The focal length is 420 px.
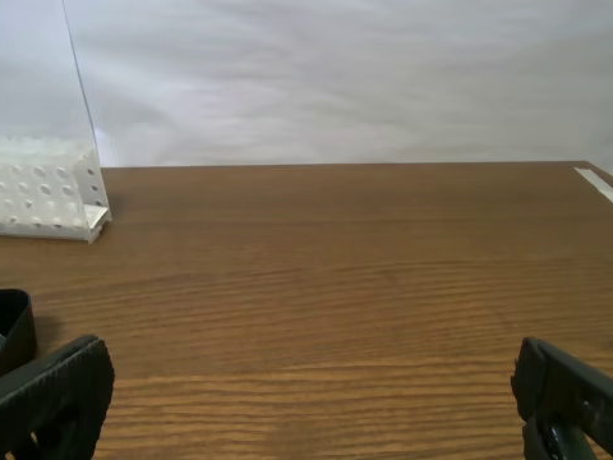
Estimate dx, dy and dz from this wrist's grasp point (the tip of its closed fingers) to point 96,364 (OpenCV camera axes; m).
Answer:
(-0.047, -0.001, -0.008)

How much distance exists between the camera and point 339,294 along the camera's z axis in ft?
1.246

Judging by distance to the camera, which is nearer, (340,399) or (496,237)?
(340,399)

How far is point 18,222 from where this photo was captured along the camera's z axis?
436mm

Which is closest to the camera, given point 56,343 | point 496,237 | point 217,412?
point 217,412

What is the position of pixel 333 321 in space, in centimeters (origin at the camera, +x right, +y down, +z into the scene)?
(2.3, 7.6, 34.9)

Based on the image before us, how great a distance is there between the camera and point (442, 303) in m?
0.372

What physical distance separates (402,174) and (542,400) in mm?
553

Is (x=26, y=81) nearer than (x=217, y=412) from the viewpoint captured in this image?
No

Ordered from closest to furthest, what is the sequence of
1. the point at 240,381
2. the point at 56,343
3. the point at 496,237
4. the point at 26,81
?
the point at 240,381
the point at 56,343
the point at 496,237
the point at 26,81

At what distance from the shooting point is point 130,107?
1.866 ft

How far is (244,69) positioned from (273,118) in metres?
0.076

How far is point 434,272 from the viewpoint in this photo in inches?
16.17

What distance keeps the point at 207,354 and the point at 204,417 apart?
54mm

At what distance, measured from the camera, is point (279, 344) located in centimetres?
32.6

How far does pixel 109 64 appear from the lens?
0.539 m

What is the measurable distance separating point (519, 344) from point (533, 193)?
315 millimetres

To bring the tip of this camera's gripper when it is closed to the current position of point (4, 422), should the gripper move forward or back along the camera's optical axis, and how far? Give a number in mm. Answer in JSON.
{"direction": "back", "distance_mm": 31}

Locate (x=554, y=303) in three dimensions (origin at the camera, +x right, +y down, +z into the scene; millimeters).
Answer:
(228, 67, 376)

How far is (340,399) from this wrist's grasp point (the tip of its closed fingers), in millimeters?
207

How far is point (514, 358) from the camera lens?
32.0 cm

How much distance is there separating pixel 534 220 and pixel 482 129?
7.60 inches

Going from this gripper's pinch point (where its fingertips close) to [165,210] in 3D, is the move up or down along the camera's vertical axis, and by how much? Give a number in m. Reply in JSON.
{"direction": "up", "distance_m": 0.054}

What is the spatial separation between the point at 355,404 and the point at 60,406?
0.235 m

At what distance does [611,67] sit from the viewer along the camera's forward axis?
1.983 feet

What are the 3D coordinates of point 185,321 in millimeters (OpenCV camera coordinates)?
(-99, 75, 344)

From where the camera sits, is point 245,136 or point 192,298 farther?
point 245,136
